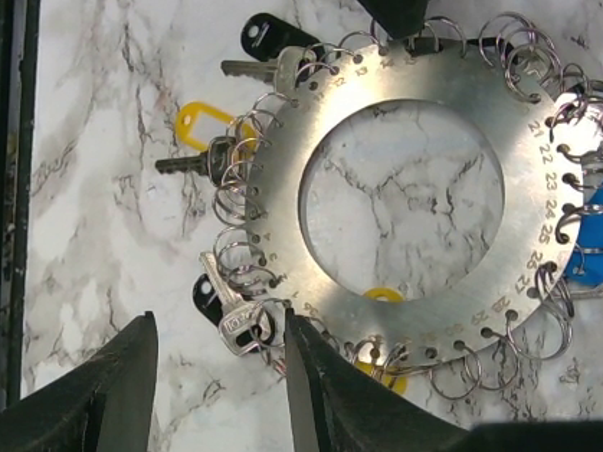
Question: please estimate depth for the disc at 275,179
Answer: 266 mm.

Question: More than 100 mm between the camera and pixel 124,91?
Answer: Yes.

Question: For pixel 458,166 and pixel 71,438, whose distance to the camera is larger?
Answer: Pixel 458,166.

Question: How far off is pixel 517,104 from whoever took this picture?
Answer: 233 mm.

Question: Tell me if pixel 510,356 is nearer to the camera than 100 mm.
Answer: No.

Question: How far from the camera would you say pixel 380,192 is?
Answer: 255 mm.

